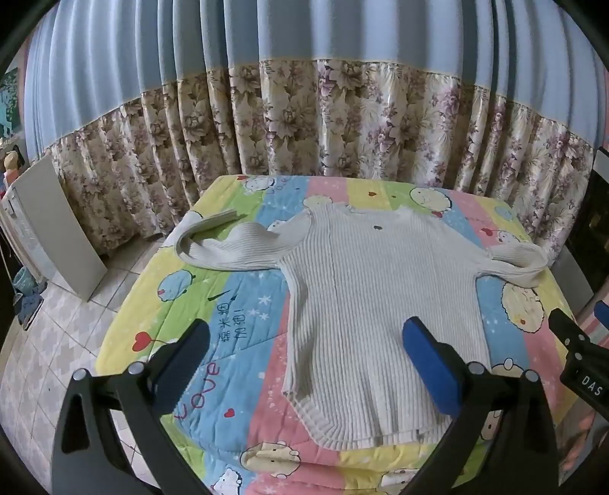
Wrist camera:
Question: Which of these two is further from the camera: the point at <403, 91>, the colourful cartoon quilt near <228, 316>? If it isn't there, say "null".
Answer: Farther: the point at <403, 91>

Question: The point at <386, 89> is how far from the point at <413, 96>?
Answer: The distance is about 5.7 in.

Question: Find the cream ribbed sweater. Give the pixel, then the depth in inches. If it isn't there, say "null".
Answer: <365, 289>, 15.1 in

